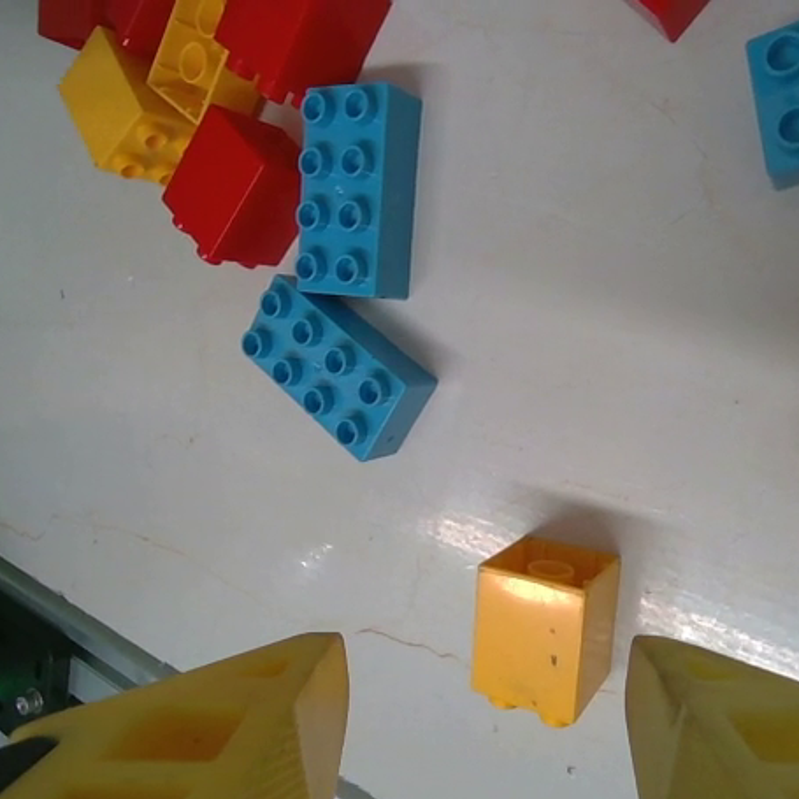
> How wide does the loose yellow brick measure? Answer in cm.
About 4.1 cm.
